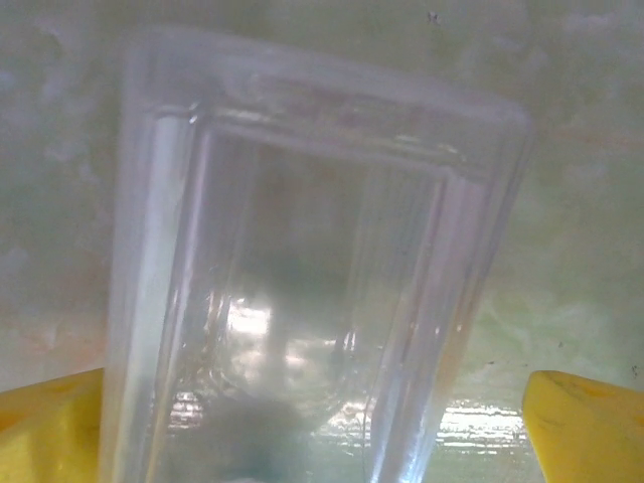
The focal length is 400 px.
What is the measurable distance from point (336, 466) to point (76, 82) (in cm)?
14.2

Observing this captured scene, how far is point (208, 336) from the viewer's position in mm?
122

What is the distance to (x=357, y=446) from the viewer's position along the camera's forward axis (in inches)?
5.26

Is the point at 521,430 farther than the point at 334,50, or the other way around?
the point at 521,430

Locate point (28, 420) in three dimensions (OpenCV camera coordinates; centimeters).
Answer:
(-4.9, 3.0, 6.5)

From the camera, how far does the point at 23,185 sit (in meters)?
0.108

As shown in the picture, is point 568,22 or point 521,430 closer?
point 568,22

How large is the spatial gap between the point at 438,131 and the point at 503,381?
8.3cm

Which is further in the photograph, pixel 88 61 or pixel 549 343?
pixel 549 343

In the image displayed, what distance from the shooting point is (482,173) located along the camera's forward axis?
11.9 cm

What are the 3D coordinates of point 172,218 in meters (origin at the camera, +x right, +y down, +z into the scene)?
(-0.044, -0.007, 0.116)

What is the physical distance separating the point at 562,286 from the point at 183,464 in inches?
5.37

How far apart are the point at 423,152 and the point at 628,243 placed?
0.238ft

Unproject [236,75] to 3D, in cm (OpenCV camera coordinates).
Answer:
(-2.3, -4.5, 10.8)

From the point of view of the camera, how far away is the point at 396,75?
11.0 cm

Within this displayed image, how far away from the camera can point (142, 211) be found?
0.374 feet

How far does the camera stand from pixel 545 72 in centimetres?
11.3

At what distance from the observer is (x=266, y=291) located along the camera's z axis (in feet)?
0.393

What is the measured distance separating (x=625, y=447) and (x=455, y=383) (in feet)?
0.216

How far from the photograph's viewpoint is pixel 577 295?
0.125 meters

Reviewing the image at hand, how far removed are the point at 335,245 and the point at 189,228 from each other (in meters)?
0.043
